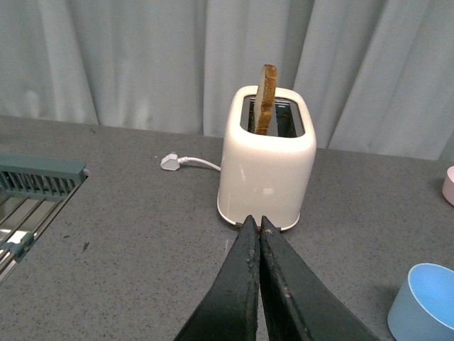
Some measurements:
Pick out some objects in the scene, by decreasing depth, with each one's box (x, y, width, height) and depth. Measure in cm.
1. green dish rack: [0, 153, 87, 130]; 58.1 cm
2. white power plug: [160, 152, 61, 19]; 57.4 cm
3. pink cup: [442, 166, 12, 40]; 54.5 cm
4. white toaster: [217, 86, 99, 144]; 38.3 cm
5. bread slice: [254, 65, 23, 71]; 35.7 cm
6. blue cup: [387, 263, 67, 78]; 28.4 cm

